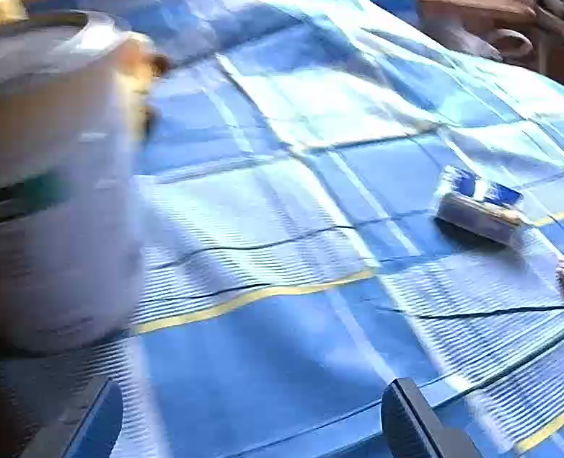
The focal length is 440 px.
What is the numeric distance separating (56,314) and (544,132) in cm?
57.3

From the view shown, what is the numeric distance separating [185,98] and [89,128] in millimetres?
311

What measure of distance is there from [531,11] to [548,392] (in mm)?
1242

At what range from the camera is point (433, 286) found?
298 mm

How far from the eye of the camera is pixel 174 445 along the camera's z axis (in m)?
0.200

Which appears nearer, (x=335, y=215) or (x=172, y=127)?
(x=335, y=215)

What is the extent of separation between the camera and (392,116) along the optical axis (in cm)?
46.7

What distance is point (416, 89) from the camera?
519 mm

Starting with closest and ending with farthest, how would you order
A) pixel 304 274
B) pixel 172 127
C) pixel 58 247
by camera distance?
pixel 58 247 → pixel 304 274 → pixel 172 127

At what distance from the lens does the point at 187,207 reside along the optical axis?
1.104ft

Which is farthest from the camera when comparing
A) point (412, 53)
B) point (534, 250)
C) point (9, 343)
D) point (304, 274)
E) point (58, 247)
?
point (412, 53)

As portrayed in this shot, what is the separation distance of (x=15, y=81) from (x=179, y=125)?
285 millimetres

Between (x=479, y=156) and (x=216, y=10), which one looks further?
(x=216, y=10)

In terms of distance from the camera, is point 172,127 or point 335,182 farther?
point 172,127

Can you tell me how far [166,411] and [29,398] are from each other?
0.081m

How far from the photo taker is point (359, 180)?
38.1 centimetres

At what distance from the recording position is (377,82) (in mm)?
517

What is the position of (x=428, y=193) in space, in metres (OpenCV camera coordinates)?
(0.129, -0.032, 0.376)

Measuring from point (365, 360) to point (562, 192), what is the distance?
31.7cm

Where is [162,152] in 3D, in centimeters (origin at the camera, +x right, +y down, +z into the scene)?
(-10.7, -7.1, 39.0)

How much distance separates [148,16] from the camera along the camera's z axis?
2.070 feet

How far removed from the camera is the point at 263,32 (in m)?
0.565

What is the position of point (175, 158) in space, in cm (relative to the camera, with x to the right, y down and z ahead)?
(-9.4, -6.4, 38.4)
